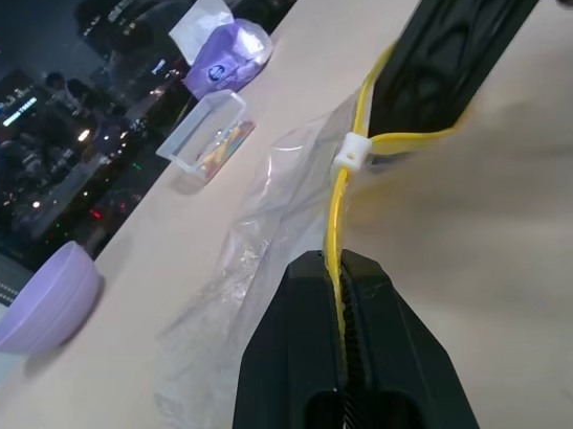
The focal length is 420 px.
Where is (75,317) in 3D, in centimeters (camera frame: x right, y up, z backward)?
(-22.0, -10.8, -42.3)

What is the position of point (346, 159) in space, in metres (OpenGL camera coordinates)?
(0.014, 0.013, -0.100)

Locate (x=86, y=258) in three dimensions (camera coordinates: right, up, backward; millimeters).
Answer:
(-220, -49, -450)

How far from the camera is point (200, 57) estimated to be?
1.720ft

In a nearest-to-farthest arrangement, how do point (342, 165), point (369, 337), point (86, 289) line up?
point (369, 337)
point (342, 165)
point (86, 289)

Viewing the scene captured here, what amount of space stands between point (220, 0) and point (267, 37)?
88mm

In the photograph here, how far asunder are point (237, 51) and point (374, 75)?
1.417ft

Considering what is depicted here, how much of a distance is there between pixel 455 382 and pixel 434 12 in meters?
0.094

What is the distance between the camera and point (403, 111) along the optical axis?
0.116 metres

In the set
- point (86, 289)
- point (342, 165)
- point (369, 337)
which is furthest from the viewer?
point (86, 289)

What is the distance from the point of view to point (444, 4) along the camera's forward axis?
10.8 cm

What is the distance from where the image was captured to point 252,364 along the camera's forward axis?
64 millimetres

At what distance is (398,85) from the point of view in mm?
116

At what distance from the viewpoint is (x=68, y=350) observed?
42.0 centimetres

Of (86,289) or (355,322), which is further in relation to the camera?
(86,289)

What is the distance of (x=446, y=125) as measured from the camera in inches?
4.54

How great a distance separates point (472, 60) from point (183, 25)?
51.2cm

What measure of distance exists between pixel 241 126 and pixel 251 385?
37.9 centimetres

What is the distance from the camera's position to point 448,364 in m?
0.064

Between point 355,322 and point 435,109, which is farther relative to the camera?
point 435,109

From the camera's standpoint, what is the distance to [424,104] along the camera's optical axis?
11.3cm

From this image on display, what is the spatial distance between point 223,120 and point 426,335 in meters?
0.400

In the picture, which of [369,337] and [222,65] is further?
[222,65]
